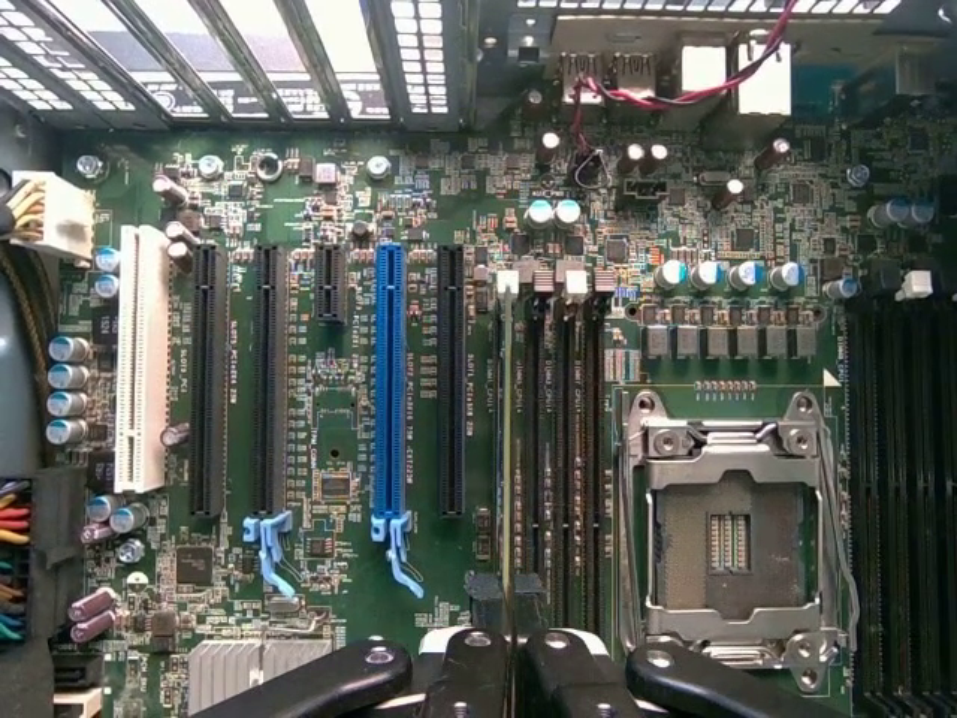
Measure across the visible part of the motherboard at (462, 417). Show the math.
Physical size ≈ 27.2 cm
Opposite edges: (54, 420), (852, 416)
Size in the image = sqrt((852 - 54)^2 + (420 - 416)^2) = 798 px
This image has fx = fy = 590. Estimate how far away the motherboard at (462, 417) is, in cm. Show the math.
Distance = focal length * physical size / size in the image = 590 * 27.2 / 798 = 20.1 cm
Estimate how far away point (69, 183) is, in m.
0.188
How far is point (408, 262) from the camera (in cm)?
20.4
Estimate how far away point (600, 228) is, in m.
0.206
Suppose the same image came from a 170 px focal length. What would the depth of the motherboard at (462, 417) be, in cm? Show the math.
Distance = focal length * physical size / size in the image = 170 * 27.2 / 798 = 5.8 cm
